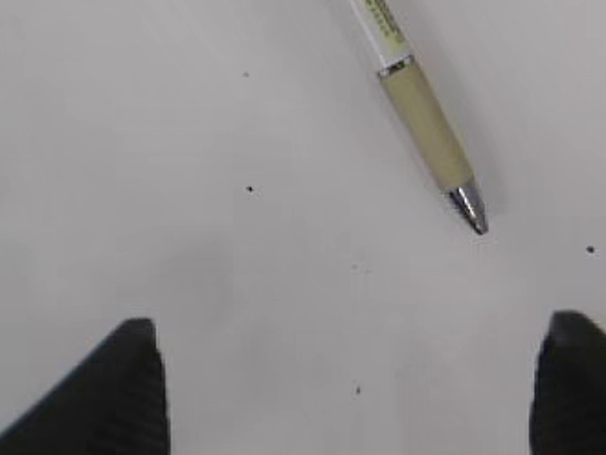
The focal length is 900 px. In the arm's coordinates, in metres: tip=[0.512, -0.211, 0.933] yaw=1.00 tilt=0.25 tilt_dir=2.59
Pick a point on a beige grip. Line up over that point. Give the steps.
Beige grip: at (410, 90)
Going straight down, the gripper lands at: (339, 154)
Error right in the image ~ 0.019 m
Error up in the image ~ 0.020 m
Image right, in the arm's axes = (cos(yaw), sin(yaw)) = (cos(1.00), sin(1.00)) = (0.540, 0.841)
Image up, in the arm's axes = (-sin(yaw), cos(yaw)) = (-0.841, 0.540)
Move = error right * image right + error up * image up = 0.019 * (0.540, 0.841) + 0.020 * (-0.841, 0.540) = (-0.007, 0.027) m
New position = tip + move = (0.512, -0.211) + (-0.007, 0.027) = (0.505, -0.184) m
Distance to move = sqrt((-0.007)**2 + 0.027**2) = 0.028 m
Lined up already (within 0.02 m)? 0.028 >= 0.02, so no
